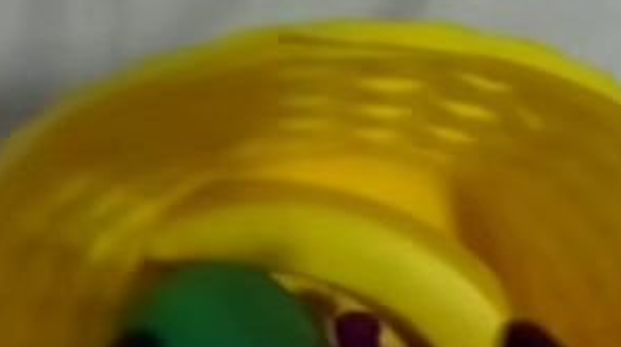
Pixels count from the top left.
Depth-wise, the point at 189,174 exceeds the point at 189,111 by 3.5 cm.
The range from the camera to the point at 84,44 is 32.6 cm.
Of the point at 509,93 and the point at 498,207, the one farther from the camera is the point at 498,207.
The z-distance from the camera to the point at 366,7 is 31.7 cm.
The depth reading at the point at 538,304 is 28.3 cm.
